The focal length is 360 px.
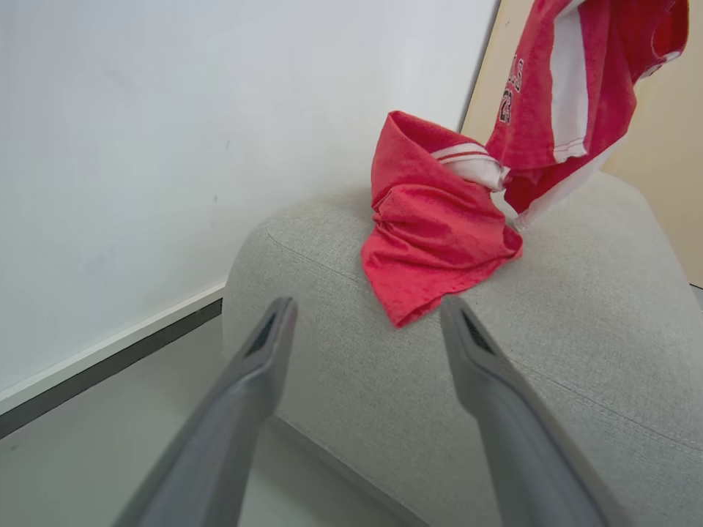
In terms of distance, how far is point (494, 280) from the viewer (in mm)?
351

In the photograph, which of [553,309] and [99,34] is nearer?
[553,309]

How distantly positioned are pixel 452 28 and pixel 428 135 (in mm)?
975

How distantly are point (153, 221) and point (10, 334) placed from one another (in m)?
0.229

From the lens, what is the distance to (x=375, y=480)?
387 millimetres

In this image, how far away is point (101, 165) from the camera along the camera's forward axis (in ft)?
1.486

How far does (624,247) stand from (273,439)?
22.47 inches

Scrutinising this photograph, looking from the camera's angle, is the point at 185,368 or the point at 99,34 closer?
the point at 99,34

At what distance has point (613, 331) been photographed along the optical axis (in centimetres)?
31.3

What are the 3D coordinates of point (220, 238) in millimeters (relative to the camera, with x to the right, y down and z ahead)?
(-247, -47, 683)

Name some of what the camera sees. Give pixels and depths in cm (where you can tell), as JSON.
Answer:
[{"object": "shorts", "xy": [611, 80]}, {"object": "white wall", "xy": [110, 110], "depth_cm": 43.7}]

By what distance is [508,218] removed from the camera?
1.490ft

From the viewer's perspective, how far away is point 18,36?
13.33 inches

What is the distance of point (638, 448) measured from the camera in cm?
25.5

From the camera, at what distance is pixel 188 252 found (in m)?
0.628

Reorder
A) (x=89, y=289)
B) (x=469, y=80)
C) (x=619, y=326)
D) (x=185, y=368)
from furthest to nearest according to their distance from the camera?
(x=469, y=80) > (x=185, y=368) > (x=89, y=289) > (x=619, y=326)

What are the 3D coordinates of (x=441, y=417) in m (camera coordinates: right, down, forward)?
(0.082, 0.140, 0.313)

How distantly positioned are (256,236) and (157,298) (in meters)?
0.300
